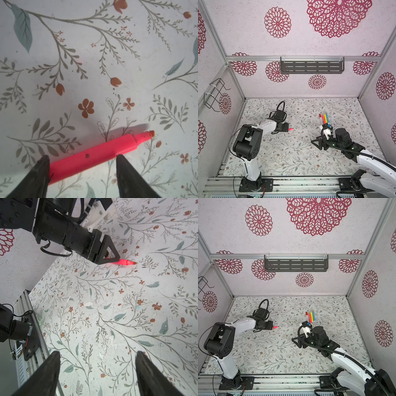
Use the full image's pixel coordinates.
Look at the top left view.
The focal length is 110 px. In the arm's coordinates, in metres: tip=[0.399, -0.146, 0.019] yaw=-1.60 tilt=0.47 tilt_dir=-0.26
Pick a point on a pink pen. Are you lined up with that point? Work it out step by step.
Pink pen: at (94, 158)
Spot straight below the gripper: (82, 156)
Error right in the image ≈ 0.011 m
Error up in the image ≈ -0.002 m
Image right, in the arm's axes = (cos(yaw), sin(yaw)) = (cos(-1.60), sin(-1.60)) = (-0.029, -1.000)
Image up, in the arm's axes = (-sin(yaw), cos(yaw)) = (1.000, -0.029)
Move = error right × image right + error up × image up = 0.011 × (-0.029, -1.000) + (-0.002) × (1.000, -0.029) = (-0.002, -0.011) m
Goal = tip + move = (0.399, -0.146) + (-0.002, -0.011) = (0.397, -0.157) m
Distance to move = √((-0.002)² + (-0.011)²) = 0.011 m
Lined up (within 0.02 m)? 0.011 < 0.02, so yes
